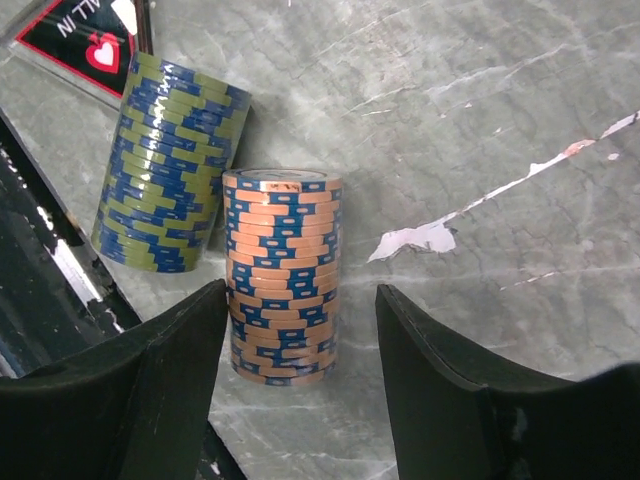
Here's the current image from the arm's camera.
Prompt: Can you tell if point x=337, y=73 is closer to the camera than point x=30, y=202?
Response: yes

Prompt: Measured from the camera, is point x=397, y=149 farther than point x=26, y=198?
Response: no

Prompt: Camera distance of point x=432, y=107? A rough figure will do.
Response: 15cm

